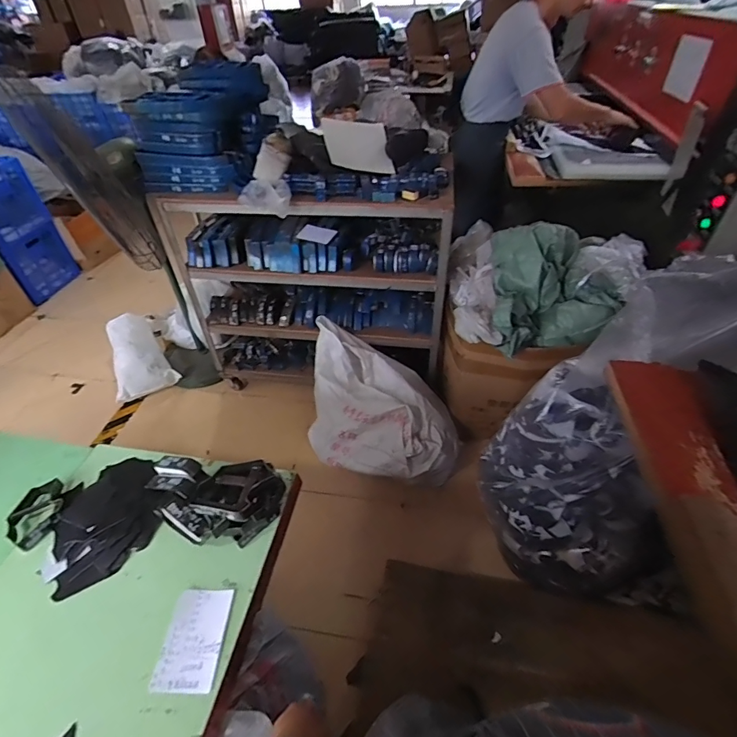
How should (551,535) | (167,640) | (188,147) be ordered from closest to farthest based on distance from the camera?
(167,640), (551,535), (188,147)

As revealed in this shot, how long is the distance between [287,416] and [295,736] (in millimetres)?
1665

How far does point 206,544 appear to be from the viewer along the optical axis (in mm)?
836

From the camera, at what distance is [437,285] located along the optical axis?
160.6 centimetres

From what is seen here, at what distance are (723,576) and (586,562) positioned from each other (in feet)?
2.69

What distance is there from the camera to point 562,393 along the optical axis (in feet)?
3.23

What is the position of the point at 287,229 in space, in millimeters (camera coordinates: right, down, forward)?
(-320, -551, 1648)

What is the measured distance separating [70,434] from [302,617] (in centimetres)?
151.6

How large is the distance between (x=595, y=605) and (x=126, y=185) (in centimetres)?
215.1

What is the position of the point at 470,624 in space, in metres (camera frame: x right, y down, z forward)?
(0.304, 0.765, 1.247)

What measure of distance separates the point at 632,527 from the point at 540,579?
322mm

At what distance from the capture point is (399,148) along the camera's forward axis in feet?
4.79

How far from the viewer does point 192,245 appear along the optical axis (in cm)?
164.5

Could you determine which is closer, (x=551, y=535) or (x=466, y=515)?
(x=551, y=535)

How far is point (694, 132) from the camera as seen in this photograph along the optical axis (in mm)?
1100

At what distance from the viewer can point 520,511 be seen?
1.19 metres

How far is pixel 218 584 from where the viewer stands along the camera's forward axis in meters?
0.79

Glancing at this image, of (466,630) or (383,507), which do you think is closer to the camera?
(466,630)

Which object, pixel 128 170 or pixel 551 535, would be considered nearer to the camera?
pixel 551 535

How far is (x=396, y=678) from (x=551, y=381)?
0.94 metres

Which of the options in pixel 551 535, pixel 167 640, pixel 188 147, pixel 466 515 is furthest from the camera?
pixel 466 515

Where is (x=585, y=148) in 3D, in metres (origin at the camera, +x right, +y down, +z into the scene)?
(0.778, -0.788, 1.494)

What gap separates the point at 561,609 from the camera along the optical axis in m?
1.23
